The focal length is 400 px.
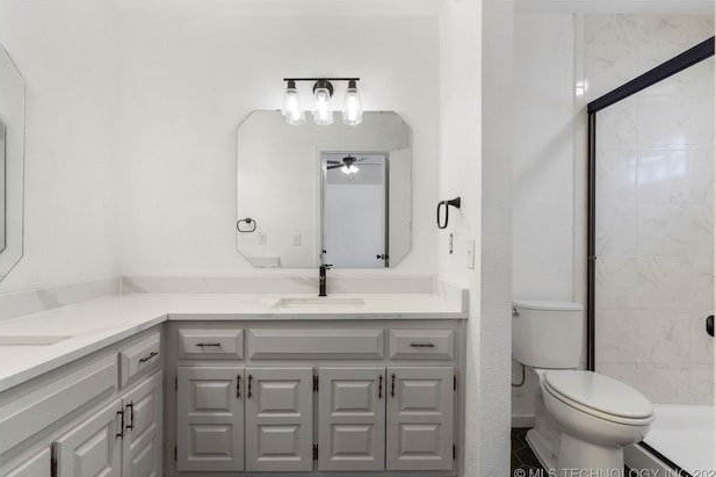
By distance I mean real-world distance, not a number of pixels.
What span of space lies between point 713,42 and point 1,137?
2.82m

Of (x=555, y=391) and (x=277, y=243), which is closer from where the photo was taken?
(x=555, y=391)

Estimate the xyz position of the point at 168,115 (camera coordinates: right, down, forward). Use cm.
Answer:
(-111, -72, 234)

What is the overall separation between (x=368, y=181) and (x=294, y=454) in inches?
58.4

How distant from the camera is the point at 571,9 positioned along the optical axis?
2.35 m

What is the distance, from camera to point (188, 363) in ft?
5.82

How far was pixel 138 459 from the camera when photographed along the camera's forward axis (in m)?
1.56

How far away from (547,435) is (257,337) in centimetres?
159

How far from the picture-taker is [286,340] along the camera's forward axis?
5.87ft

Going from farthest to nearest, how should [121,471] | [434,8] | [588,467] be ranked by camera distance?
[434,8] → [588,467] → [121,471]

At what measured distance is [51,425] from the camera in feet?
3.77

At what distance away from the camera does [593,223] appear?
236 centimetres

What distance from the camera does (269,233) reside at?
236cm

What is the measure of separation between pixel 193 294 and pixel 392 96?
1660 millimetres

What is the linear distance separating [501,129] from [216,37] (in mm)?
1763

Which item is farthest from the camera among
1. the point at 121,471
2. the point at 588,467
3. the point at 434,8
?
the point at 434,8

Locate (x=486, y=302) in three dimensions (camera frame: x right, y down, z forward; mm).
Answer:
(535, 266, 1656)

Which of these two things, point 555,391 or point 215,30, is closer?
point 555,391

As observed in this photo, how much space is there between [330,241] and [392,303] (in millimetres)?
571

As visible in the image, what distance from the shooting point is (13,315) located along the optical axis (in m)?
1.60

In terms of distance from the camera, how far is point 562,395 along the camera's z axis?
178cm

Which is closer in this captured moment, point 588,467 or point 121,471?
point 121,471

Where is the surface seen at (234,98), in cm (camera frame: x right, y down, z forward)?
(-73, -83, 237)
